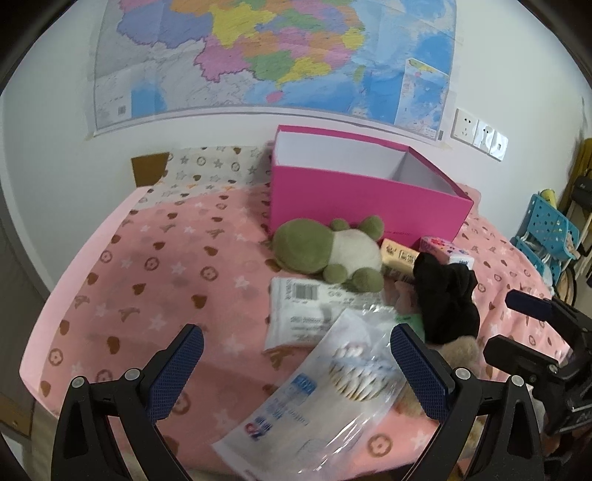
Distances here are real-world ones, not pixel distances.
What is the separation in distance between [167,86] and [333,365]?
56.4 cm

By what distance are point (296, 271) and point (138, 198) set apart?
1.101 feet

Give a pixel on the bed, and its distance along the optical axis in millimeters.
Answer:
(155, 267), 229 millimeters

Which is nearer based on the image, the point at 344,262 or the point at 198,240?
the point at 344,262

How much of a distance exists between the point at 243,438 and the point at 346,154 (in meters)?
0.48

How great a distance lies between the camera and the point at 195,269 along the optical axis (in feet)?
0.77

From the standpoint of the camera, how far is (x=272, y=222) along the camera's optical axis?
0.876ft

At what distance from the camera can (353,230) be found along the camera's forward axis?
0.764ft

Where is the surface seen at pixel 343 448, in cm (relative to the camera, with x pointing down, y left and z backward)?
(13.4, -3.3, -11.7)

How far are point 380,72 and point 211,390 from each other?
577 millimetres

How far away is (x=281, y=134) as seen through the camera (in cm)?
39.4

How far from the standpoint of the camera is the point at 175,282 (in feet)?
0.71

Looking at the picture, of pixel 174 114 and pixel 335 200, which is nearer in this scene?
pixel 335 200

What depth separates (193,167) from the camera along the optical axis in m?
0.42

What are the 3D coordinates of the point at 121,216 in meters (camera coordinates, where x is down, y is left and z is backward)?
(-0.072, 0.294, -0.295)

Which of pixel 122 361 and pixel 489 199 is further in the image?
pixel 489 199

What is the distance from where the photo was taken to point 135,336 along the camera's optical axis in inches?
6.36

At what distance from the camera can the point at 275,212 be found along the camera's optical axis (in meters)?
0.26
